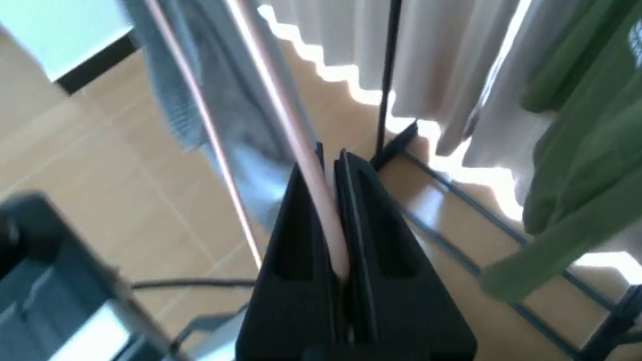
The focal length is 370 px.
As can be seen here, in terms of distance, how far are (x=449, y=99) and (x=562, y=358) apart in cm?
70.4

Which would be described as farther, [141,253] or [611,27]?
[141,253]

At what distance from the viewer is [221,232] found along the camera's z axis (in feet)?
3.851

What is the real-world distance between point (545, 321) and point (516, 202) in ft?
1.065

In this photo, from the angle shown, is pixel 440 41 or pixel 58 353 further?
pixel 440 41

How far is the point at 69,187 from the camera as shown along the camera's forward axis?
131.5cm

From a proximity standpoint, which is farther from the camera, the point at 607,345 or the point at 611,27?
the point at 607,345

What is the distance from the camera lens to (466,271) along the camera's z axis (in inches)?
41.23

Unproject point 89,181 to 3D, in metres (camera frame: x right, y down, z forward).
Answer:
(-0.842, 0.002, 1.316)

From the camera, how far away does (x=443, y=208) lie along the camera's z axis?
1135 mm

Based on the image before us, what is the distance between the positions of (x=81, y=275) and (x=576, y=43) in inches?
30.55

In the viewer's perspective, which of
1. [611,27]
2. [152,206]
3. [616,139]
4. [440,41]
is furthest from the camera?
[152,206]

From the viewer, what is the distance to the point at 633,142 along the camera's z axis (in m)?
0.349

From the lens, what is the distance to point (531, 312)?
3.211 ft

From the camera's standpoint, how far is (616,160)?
14.60 inches

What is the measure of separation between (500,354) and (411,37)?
832mm

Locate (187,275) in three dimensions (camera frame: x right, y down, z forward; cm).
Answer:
(-40.9, 29.3, 112.9)

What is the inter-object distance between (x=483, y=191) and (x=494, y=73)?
397 mm

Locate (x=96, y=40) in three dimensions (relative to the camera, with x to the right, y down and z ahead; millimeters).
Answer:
(-994, -620, 1597)

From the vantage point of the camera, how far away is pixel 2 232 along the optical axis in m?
0.398

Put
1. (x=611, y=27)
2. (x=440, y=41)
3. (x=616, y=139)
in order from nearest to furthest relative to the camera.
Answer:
(x=616, y=139)
(x=611, y=27)
(x=440, y=41)

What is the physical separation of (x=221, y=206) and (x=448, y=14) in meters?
0.845

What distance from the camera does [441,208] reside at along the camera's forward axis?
1136 mm
